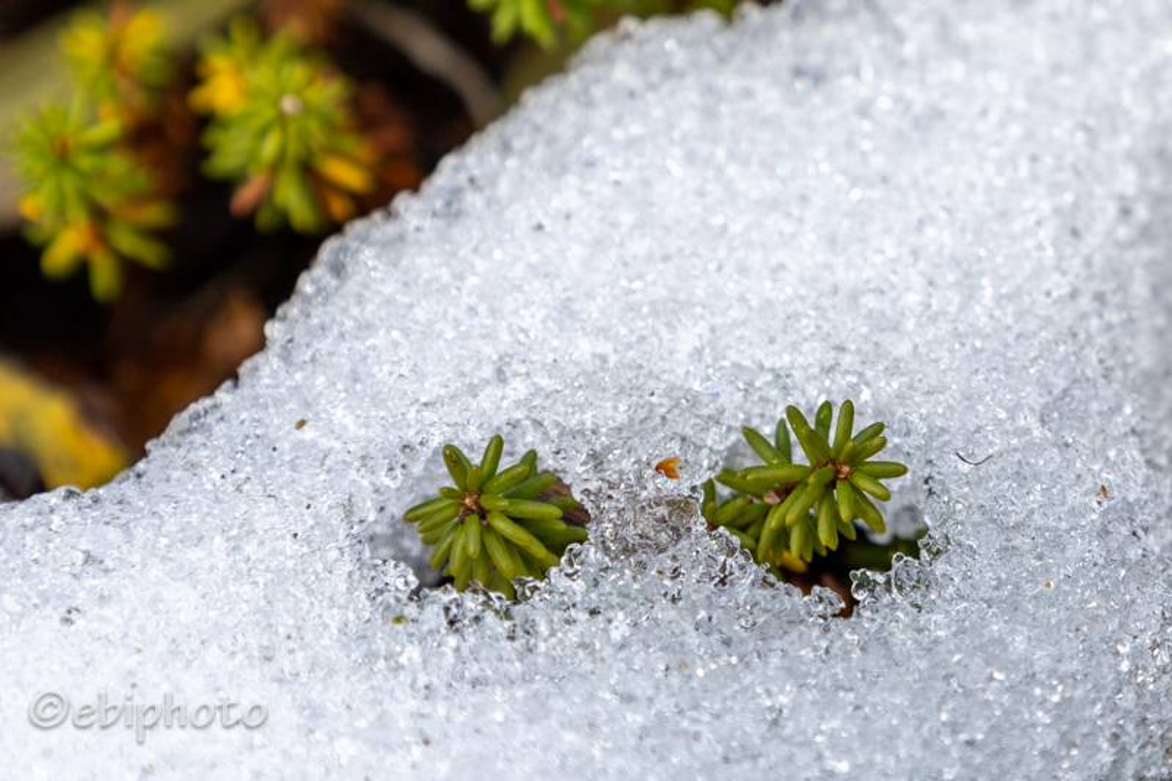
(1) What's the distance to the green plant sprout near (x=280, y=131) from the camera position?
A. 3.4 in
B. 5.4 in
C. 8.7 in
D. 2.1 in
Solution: A.
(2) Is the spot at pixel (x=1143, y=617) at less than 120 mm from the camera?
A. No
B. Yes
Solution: B.
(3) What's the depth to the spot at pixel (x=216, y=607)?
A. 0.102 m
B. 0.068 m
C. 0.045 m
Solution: B.
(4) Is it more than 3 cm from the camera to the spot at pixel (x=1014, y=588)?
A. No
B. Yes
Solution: B.
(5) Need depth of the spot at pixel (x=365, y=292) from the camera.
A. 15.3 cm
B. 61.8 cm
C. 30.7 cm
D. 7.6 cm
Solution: D.
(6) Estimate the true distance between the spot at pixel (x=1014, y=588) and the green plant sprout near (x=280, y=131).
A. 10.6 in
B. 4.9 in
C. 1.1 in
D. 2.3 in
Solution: D.
